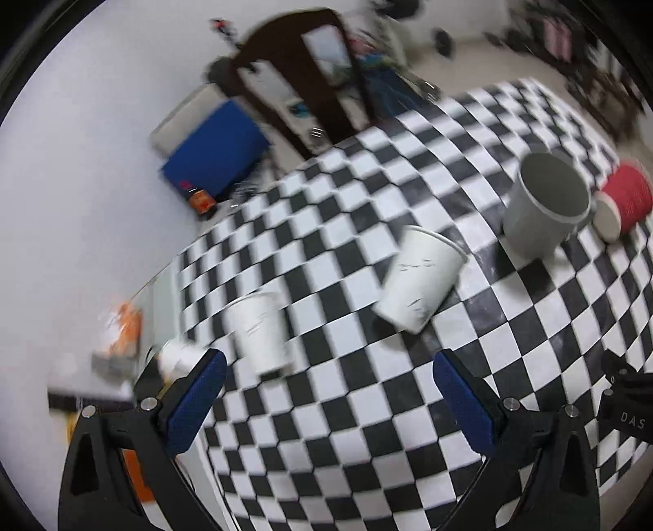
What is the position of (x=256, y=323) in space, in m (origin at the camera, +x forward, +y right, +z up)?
(0.263, -0.078, -0.051)

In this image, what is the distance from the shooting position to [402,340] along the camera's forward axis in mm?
251

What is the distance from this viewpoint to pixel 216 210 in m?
0.95

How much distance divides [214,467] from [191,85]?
6.867ft

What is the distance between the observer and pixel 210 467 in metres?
0.29

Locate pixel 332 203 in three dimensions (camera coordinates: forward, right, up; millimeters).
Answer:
(342, 5, 102)

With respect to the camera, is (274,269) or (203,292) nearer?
(274,269)

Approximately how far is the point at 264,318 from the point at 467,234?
24.8 cm

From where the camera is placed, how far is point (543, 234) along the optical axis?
0.549ft

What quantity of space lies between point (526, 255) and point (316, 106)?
754mm

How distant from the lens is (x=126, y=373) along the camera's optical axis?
42.1 centimetres

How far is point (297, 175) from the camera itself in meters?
0.39

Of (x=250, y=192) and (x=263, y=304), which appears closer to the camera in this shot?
(x=263, y=304)

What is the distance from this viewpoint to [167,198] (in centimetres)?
82.9

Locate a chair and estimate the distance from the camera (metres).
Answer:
(302,78), 0.598 metres

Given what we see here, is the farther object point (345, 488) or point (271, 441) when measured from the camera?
point (271, 441)

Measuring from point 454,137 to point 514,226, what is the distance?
0.18 m

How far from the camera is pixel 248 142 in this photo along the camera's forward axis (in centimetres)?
86.8
